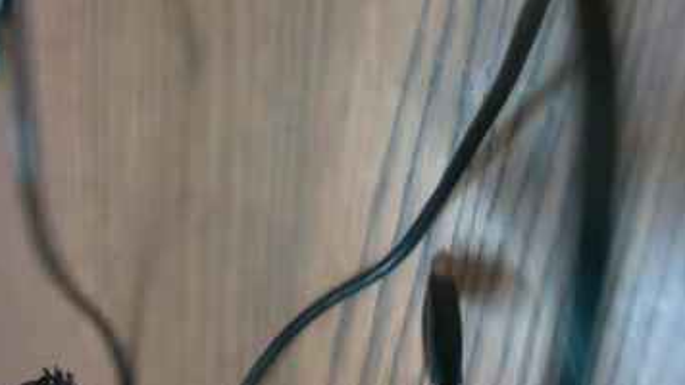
depth of point (85, 25) -> roughly 257 millimeters
depth of point (314, 114) -> roughly 205 millimeters
depth of point (595, 355) -> roughly 170 millimeters
depth of point (343, 301) -> roughly 214 millimeters
depth of point (439, 35) -> roughly 176 millimeters
depth of point (508, 0) -> roughly 164 millimeters
Estimate how far point (595, 355) lies from point (308, 243) in the physical scene. -> roughly 99 millimeters
Tell me the distance between the camera and point (308, 243). -> roughly 217 millimeters
